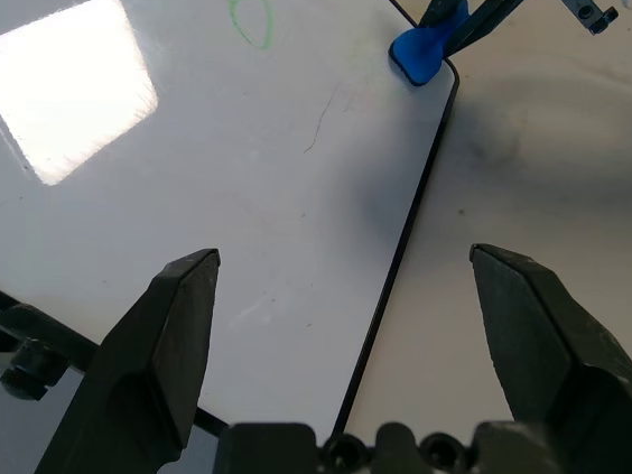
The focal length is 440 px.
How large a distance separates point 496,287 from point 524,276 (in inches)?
0.43

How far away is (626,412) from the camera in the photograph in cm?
7.2

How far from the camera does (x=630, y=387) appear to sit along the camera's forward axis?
0.241ft

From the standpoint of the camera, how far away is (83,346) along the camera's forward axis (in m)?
0.093

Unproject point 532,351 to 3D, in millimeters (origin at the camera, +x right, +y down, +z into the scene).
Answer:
(45, 24, 92)

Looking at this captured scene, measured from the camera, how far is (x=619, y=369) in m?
0.077

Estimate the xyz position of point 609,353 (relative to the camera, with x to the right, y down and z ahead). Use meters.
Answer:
(0.054, 0.021, 0.080)

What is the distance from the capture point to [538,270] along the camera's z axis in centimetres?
10.3

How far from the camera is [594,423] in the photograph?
0.077 metres

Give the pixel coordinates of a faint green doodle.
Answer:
(251,18)

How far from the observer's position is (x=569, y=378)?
8.0 centimetres

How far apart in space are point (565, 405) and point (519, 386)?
0.014m

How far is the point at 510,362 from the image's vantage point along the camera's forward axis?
0.100m
